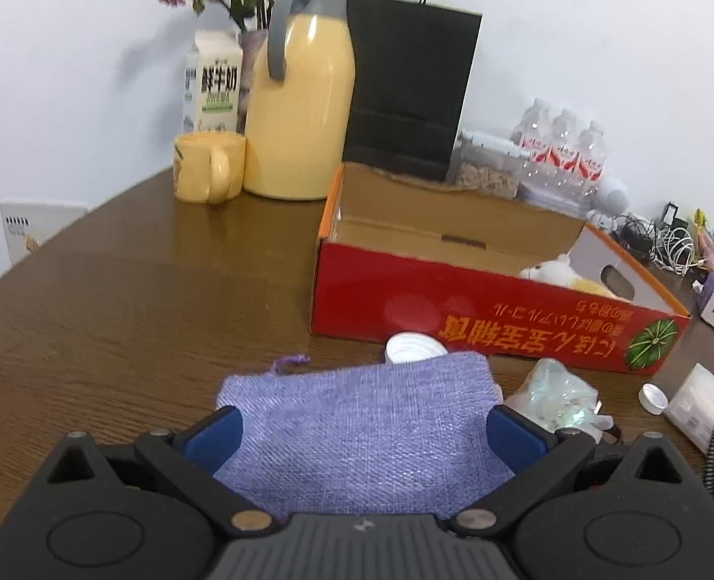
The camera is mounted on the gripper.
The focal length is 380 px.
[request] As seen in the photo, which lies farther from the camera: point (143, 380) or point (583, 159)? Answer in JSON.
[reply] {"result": "point (583, 159)"}
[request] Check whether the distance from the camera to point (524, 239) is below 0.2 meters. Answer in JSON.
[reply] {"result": false}
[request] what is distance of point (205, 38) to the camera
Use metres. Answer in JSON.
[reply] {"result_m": 0.457}
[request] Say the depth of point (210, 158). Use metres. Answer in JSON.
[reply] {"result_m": 0.404}
